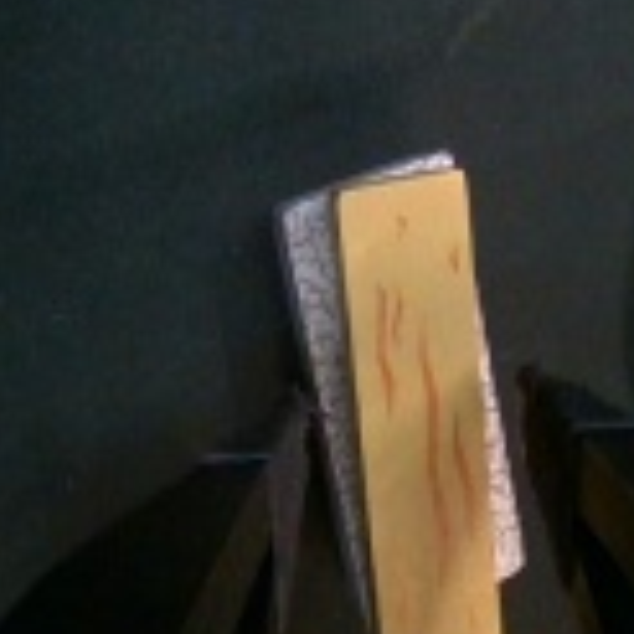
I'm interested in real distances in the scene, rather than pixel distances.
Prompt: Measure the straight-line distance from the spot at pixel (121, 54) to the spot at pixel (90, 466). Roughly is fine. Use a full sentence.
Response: The spot at pixel (90, 466) lies at a distance from the spot at pixel (121, 54) of about 6 centimetres.

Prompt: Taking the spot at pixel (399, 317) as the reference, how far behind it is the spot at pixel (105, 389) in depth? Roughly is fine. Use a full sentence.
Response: The distance from the camera to the spot at pixel (105, 389) minus the distance to the spot at pixel (399, 317) comes out to 3 centimetres.

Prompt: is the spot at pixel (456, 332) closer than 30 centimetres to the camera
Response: yes

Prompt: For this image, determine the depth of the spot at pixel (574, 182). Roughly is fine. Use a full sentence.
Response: Relative to the camera, the spot at pixel (574, 182) sits at a depth of 18 centimetres.

